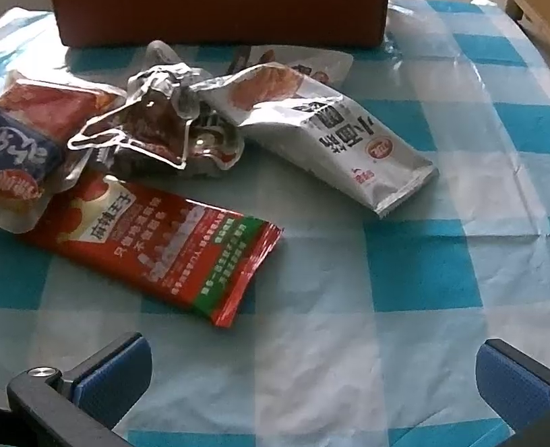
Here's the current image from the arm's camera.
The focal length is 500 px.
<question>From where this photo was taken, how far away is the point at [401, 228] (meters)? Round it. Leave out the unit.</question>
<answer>0.27</answer>
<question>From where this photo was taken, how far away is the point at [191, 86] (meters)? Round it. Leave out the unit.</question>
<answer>0.30</answer>
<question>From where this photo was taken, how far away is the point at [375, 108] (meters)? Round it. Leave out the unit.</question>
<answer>0.34</answer>
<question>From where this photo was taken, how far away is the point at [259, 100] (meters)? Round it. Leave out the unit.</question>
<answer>0.29</answer>
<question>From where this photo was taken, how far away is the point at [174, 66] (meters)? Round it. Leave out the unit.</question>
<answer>0.31</answer>
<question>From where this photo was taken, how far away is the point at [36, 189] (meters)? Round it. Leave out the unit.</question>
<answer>0.24</answer>
